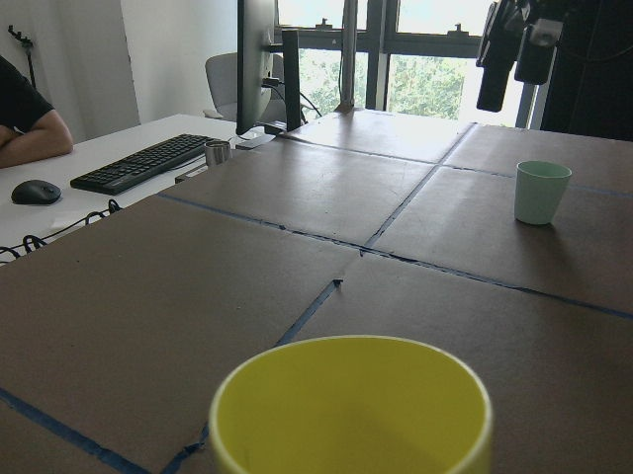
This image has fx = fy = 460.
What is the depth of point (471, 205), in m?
0.766
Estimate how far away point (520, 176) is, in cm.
68.6
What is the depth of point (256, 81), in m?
1.048
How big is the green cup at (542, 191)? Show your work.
True size ≈ 10.1 cm
Opposite edges: (539, 225), (545, 162)
Apparent size = √((545 − 539)² + (225 − 162)²) = 63 px
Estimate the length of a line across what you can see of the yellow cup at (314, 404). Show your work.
True size ≈ 7.6 cm
Opposite edges: (212, 404), (490, 404)
Apparent size = 490 − 212 = 278 px
